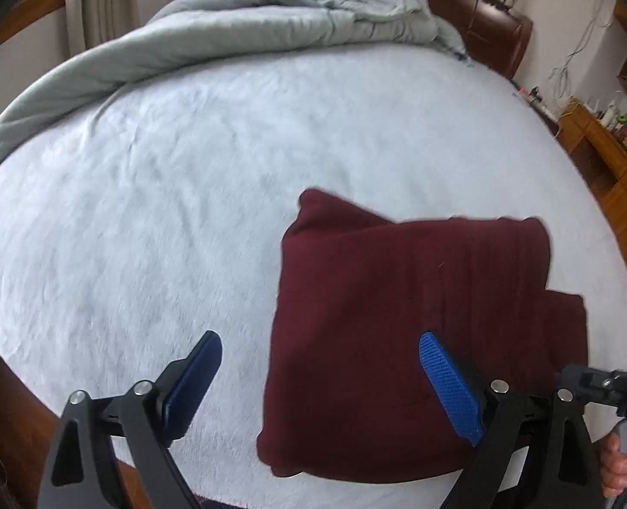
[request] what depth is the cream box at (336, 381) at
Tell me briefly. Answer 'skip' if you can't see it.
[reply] skip
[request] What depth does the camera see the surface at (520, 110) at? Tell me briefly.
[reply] It's roughly 71.0 centimeters from the lens.
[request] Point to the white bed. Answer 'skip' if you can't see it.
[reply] (149, 180)
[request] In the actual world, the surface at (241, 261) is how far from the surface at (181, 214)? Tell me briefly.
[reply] I get 8.0 centimeters.
